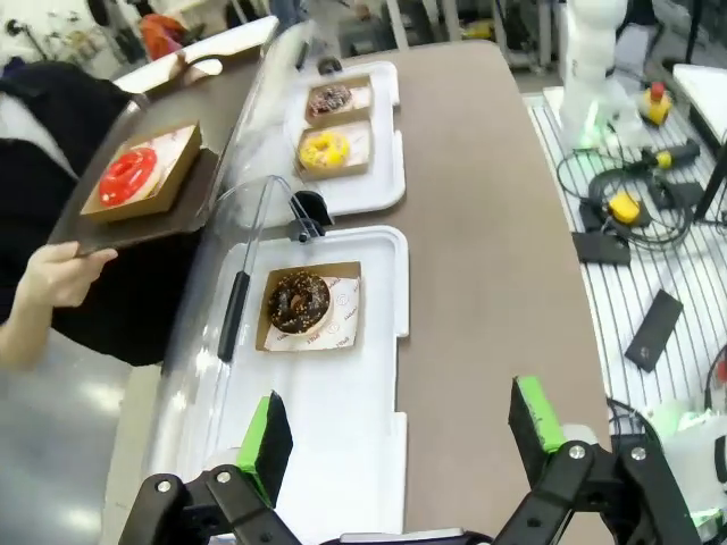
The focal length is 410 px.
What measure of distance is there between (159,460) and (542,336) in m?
0.469

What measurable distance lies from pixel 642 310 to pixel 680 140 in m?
0.505

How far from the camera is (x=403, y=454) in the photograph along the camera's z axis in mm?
437

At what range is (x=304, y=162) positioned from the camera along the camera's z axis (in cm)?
72.0

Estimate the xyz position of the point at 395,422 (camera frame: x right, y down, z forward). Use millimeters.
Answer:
(39, 169, 457)

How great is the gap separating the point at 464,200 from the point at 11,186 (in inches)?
27.87

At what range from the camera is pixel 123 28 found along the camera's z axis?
3.621 metres

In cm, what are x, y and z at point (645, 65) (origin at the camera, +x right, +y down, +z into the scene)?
(172.8, -129.3, 183.5)

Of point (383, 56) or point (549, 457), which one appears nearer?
point (549, 457)

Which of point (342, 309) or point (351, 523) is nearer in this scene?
point (351, 523)

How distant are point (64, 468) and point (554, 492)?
7.545 ft

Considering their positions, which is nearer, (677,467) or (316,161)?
(677,467)

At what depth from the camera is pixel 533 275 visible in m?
0.540

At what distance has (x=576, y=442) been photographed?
0.301 ft

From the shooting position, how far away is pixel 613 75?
754 millimetres

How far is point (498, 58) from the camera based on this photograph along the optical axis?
0.834m

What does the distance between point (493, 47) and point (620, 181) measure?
445 mm

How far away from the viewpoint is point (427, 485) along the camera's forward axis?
42.9cm

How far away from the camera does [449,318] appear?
1.761 ft

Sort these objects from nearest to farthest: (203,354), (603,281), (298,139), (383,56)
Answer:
1. (203,354)
2. (603,281)
3. (298,139)
4. (383,56)

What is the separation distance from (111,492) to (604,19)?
2.277 meters

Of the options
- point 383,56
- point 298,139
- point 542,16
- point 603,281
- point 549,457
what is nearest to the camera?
point 549,457

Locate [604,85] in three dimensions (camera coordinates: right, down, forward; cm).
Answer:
(53.3, -42.1, 72.4)
